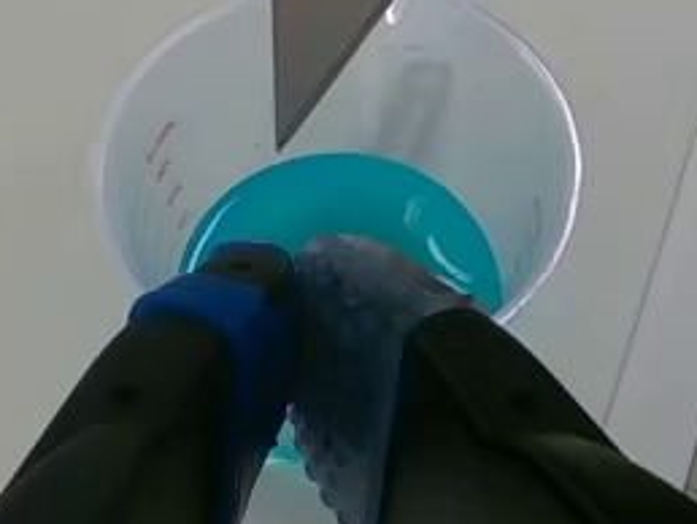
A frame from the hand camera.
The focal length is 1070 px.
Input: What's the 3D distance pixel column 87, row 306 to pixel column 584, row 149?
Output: 14.6 cm
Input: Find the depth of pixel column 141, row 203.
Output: 23.0 cm
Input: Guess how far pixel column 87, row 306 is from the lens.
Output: 29.1 cm
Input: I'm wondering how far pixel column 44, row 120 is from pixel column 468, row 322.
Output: 24.2 cm
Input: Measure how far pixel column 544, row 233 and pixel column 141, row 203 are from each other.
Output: 8.5 cm
